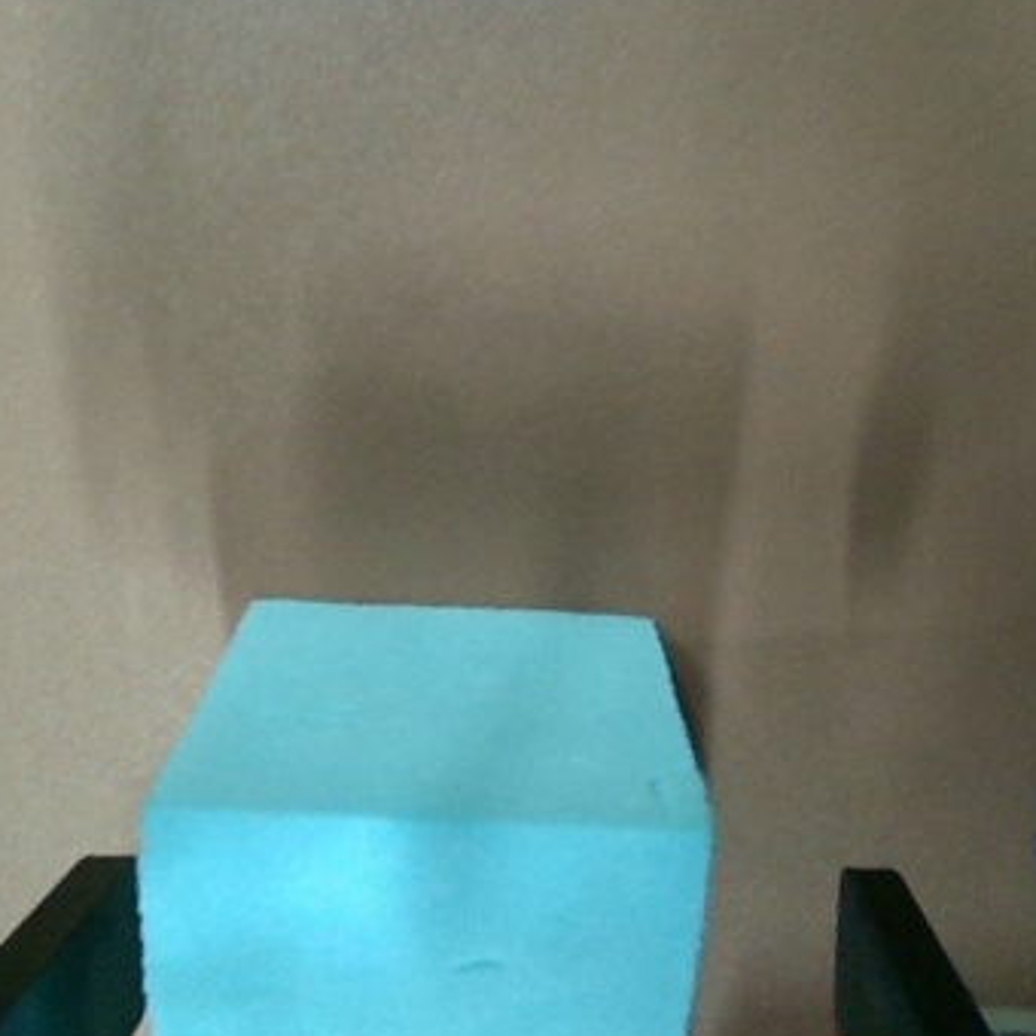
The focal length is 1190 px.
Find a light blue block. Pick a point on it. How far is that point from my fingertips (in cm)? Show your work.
Where the fingertips would meet: pixel (493, 928), depth ≈ 16.4 cm
Light blue block: pixel (431, 827), depth ≈ 12.1 cm
Ahead = object depth − fingertip depth = 12.1 − 16.4 = -4.3 cm
Right of the fingertips ≈ -0.4 cm
Down from the fingertips ≈ -2.7 cm
Straight-line distance = √(ahead² + right² + down²) = √((-4.3)² + (-0.4)² + (-2.7)²) = 5.1 cm
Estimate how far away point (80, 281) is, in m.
0.161
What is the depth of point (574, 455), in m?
0.171
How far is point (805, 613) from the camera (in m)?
0.179
